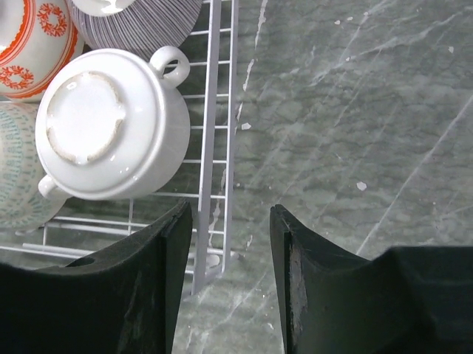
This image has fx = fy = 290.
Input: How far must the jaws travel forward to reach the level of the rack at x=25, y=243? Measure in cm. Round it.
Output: It's 6 cm.
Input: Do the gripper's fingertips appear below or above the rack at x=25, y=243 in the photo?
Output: In the photo, the gripper's fingertips are above the rack at x=25, y=243.
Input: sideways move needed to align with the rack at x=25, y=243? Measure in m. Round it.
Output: Looks like 0.23 m to the left.
